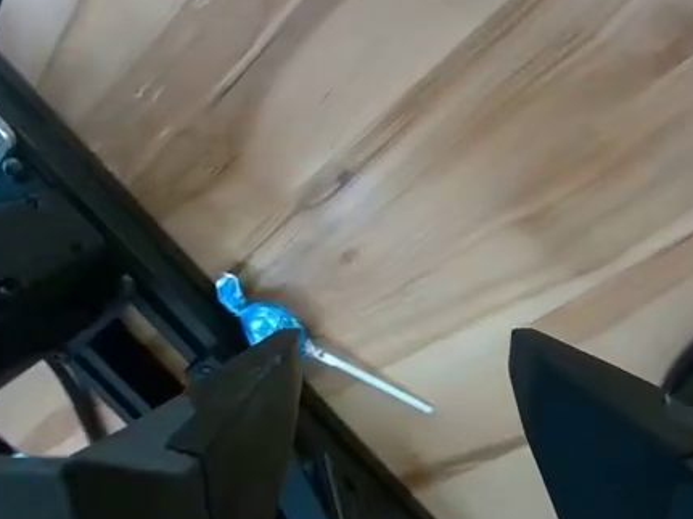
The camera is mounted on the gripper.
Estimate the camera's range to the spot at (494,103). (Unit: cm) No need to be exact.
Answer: 16 cm
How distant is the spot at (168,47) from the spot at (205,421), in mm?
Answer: 157 mm
